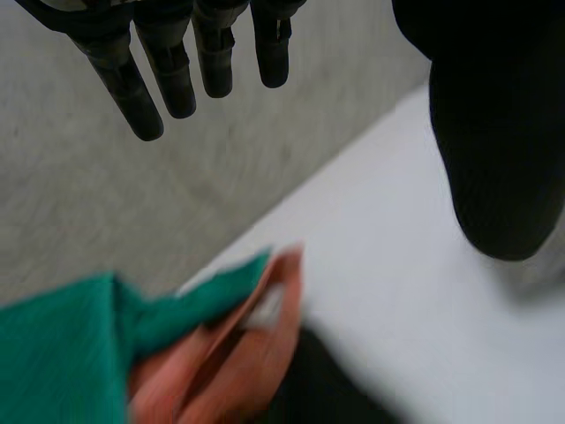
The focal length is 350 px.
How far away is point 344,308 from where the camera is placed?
30.6 cm

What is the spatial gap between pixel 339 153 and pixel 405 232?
43.4 centimetres

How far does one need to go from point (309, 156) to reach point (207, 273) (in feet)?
1.04

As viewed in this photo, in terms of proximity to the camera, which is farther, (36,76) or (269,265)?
(36,76)

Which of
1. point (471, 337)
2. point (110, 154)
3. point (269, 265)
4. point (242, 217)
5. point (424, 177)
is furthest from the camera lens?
point (242, 217)

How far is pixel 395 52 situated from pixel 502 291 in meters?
0.78

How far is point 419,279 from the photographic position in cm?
28.8

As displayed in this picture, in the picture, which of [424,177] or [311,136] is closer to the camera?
[424,177]

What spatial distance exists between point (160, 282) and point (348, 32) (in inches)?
25.76

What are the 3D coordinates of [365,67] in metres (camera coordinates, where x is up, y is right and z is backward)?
(0.342, 0.191, -0.799)

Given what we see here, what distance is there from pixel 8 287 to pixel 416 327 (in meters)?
0.51

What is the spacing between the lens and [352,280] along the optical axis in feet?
1.10

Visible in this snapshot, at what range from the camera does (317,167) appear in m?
0.73

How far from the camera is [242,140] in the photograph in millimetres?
637

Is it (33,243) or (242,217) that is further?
(242,217)

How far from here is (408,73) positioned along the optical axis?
2.882 feet

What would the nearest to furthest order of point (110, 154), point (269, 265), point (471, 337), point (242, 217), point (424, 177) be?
point (471, 337)
point (269, 265)
point (424, 177)
point (110, 154)
point (242, 217)

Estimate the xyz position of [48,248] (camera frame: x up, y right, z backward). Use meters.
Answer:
(-0.047, -0.331, -0.483)

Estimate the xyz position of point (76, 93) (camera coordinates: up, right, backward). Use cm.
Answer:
(17.6, -29.9, -49.7)

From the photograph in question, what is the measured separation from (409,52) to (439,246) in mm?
743

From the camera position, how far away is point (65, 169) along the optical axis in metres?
0.49

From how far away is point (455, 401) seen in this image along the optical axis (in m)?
0.19

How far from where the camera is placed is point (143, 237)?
550mm
